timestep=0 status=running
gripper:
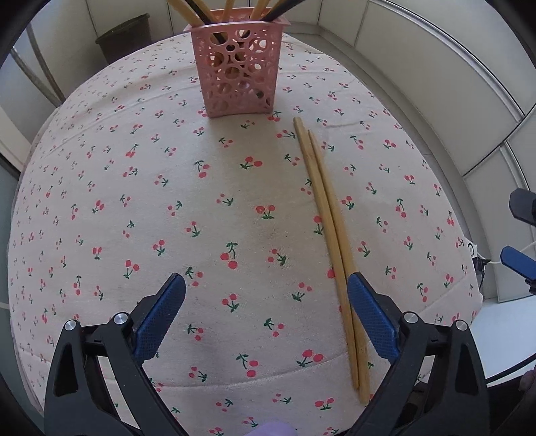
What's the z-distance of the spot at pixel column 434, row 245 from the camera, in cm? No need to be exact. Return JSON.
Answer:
{"answer_cm": 15}
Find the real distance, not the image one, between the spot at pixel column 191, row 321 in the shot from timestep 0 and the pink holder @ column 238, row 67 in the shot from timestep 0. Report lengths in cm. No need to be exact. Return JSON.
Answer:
{"answer_cm": 19}
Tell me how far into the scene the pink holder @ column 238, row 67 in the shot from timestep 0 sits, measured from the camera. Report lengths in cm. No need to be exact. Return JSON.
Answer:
{"answer_cm": 13}
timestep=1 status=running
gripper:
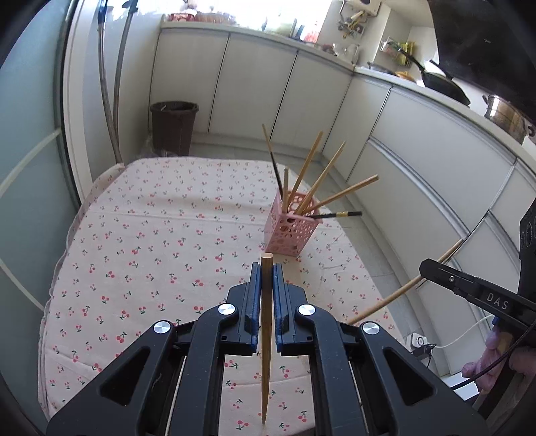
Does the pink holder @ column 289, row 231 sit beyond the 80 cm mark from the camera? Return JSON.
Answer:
{"answer": false}
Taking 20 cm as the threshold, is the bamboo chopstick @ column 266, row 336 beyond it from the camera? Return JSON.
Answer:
{"answer": false}
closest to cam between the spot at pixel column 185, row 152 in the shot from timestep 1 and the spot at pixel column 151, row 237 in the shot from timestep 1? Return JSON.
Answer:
{"answer": "spot at pixel column 151, row 237 in the shot from timestep 1"}
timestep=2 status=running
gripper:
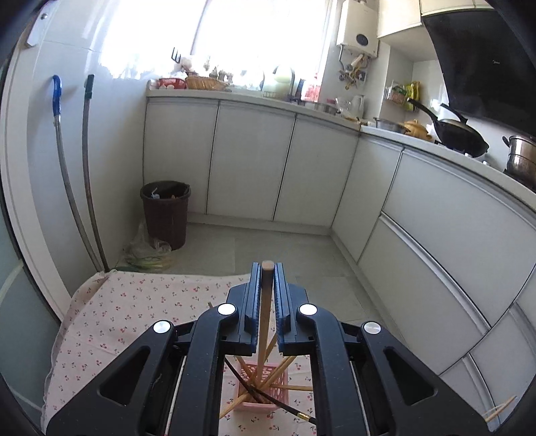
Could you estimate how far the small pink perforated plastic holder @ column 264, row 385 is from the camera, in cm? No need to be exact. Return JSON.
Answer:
{"answer_cm": 24}
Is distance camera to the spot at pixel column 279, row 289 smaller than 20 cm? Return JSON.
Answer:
{"answer": true}
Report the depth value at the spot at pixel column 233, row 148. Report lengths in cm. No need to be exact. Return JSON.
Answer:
{"answer_cm": 101}
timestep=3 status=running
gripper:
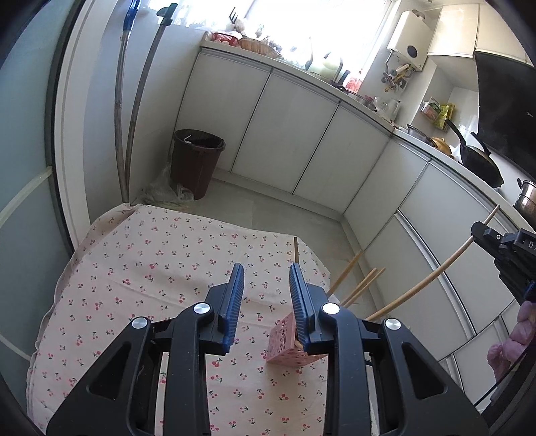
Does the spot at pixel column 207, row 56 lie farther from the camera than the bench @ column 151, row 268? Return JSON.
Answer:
{"answer": true}
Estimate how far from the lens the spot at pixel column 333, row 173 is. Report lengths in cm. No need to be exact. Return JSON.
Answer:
{"answer_cm": 119}
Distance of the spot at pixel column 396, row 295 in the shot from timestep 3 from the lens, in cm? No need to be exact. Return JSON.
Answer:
{"answer_cm": 75}
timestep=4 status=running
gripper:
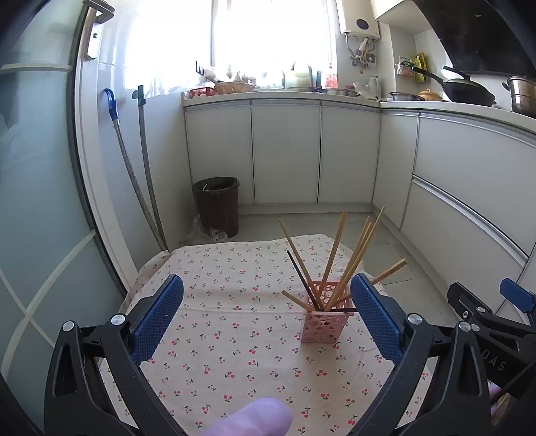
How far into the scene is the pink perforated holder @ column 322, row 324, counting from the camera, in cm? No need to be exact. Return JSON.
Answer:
{"answer_cm": 29}
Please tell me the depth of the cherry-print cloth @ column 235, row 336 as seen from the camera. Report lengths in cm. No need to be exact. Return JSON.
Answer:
{"answer_cm": 34}
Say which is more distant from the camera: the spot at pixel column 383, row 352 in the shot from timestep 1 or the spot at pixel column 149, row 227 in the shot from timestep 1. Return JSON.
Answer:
{"answer": "spot at pixel column 149, row 227 in the shot from timestep 1"}
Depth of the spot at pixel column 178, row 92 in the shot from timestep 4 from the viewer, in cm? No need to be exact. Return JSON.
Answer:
{"answer_cm": 91}
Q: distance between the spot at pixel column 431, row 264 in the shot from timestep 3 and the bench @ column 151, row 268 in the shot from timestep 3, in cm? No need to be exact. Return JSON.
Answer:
{"answer_cm": 92}
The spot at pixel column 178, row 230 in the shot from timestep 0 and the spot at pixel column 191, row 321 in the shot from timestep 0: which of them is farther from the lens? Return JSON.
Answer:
{"answer": "spot at pixel column 178, row 230 in the shot from timestep 0"}
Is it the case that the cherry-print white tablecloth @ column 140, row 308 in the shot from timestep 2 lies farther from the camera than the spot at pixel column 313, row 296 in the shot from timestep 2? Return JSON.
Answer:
{"answer": false}
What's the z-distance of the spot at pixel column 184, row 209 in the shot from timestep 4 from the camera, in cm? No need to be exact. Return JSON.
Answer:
{"answer_cm": 110}
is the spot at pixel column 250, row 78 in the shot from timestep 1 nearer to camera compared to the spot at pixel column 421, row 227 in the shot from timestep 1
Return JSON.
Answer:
{"answer": false}
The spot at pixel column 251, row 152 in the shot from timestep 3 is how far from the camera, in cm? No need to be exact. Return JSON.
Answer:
{"answer_cm": 111}
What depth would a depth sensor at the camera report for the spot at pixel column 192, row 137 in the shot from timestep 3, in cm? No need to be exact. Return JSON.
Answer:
{"answer_cm": 94}
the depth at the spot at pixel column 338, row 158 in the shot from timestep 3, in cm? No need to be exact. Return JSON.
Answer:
{"answer_cm": 113}
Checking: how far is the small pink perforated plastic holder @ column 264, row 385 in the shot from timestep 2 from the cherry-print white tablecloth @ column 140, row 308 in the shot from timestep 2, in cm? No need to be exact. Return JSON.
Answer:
{"answer_cm": 32}
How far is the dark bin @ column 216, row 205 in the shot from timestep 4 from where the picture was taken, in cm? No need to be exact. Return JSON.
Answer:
{"answer_cm": 100}
